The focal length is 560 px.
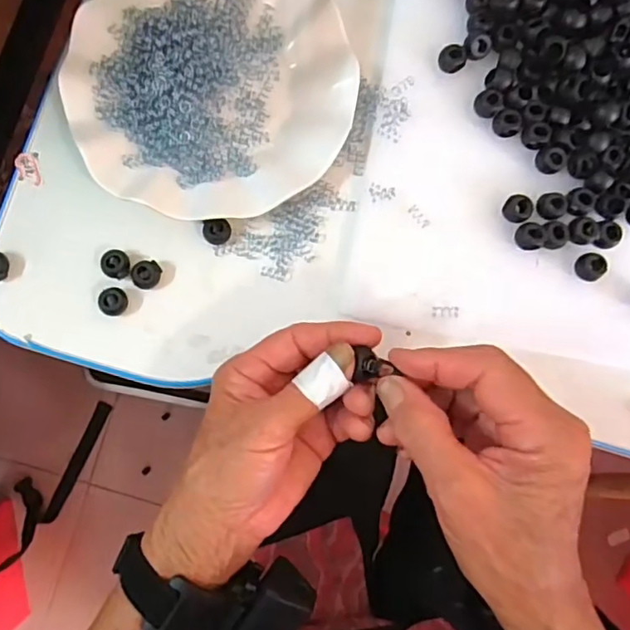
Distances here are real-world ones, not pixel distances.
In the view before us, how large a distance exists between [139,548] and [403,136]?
297 millimetres

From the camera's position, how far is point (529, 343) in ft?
1.231

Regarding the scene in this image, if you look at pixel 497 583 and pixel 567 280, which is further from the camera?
pixel 567 280

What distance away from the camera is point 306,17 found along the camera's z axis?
37.5 cm

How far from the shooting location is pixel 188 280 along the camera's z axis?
0.354 m

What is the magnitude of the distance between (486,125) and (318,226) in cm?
13.0

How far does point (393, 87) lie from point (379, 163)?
0.053 metres

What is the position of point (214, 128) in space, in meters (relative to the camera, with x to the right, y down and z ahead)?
(-0.067, -0.122, 0.363)

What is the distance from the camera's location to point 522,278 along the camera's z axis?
375 mm

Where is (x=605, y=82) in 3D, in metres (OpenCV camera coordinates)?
(0.183, -0.149, 0.380)

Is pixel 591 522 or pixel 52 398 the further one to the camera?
pixel 591 522

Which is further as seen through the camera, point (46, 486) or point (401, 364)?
point (46, 486)

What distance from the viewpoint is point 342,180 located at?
37.8 centimetres

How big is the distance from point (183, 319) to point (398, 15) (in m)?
0.260

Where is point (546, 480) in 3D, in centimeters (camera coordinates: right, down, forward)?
(9.2, 6.7, 23.9)

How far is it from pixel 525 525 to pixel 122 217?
0.286 m

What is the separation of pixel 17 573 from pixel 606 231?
3.058 feet

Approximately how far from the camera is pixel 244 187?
1.175 feet

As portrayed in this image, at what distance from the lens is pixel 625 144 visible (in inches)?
15.24

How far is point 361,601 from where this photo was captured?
0.462 m

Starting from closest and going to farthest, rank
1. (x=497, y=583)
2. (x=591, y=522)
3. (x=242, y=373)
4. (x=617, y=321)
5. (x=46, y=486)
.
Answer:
(x=497, y=583) < (x=242, y=373) < (x=617, y=321) < (x=46, y=486) < (x=591, y=522)

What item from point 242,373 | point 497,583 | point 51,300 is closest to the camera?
point 497,583

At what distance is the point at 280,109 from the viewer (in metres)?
0.377
